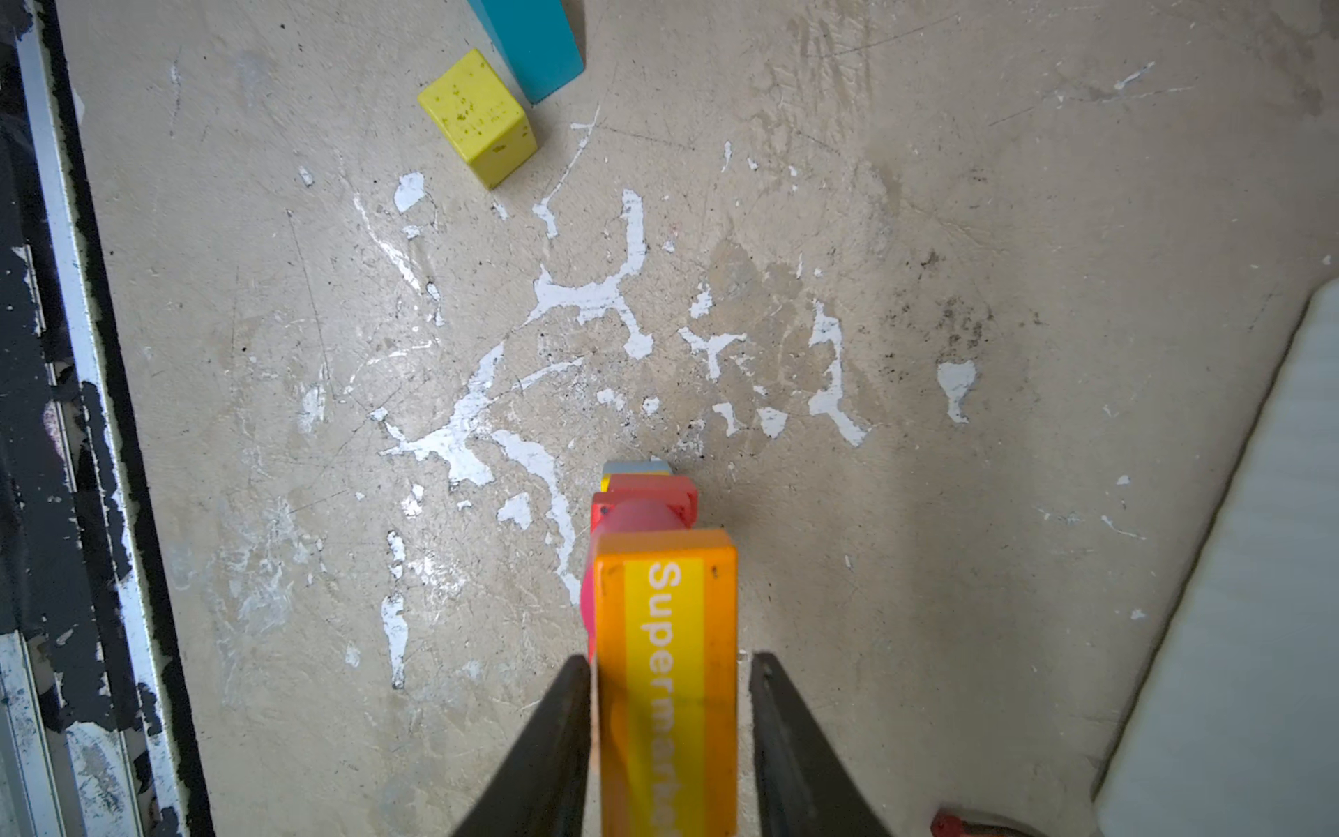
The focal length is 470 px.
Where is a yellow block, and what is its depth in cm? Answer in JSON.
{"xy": [471, 106], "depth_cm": 18.2}
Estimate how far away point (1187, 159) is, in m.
0.248
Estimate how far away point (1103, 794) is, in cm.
25.3
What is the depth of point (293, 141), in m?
0.202
